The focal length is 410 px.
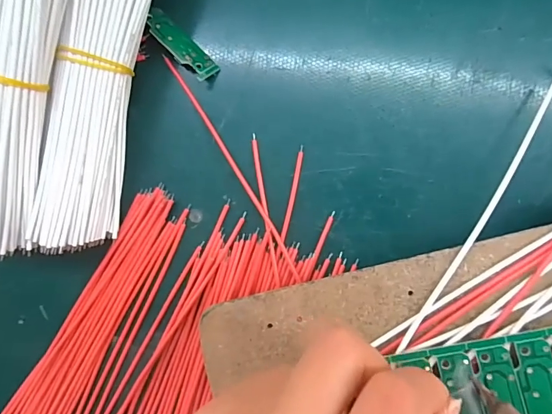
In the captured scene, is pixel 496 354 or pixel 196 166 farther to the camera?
pixel 196 166

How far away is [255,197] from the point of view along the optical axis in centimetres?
19.9

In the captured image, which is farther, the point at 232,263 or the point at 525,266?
the point at 232,263

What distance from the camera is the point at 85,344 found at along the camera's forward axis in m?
0.21

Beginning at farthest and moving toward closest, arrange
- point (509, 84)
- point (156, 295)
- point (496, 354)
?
point (156, 295) > point (509, 84) > point (496, 354)

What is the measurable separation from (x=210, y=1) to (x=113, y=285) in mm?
154

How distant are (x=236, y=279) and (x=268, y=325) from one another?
3.3 centimetres

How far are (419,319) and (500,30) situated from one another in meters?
0.14

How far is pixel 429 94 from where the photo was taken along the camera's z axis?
192mm

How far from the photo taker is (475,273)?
0.549ft

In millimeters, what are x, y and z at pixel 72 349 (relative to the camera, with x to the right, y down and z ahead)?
(-105, 74, 212)

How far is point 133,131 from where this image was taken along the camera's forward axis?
20.8 cm

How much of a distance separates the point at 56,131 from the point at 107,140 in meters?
0.02

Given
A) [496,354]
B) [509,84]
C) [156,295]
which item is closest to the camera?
[496,354]

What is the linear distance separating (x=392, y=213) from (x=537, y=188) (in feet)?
0.21

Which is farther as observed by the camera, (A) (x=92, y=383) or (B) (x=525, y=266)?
(A) (x=92, y=383)

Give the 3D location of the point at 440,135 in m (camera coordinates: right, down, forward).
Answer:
(0.077, -0.034, 0.192)

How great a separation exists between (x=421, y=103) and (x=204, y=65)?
107 millimetres

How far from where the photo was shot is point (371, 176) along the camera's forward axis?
0.20 meters

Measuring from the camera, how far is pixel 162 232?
0.21 metres

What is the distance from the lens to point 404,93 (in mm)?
193

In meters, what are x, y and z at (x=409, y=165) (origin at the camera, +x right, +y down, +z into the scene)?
(0.063, -0.020, 0.195)

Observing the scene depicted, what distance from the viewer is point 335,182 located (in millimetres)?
199
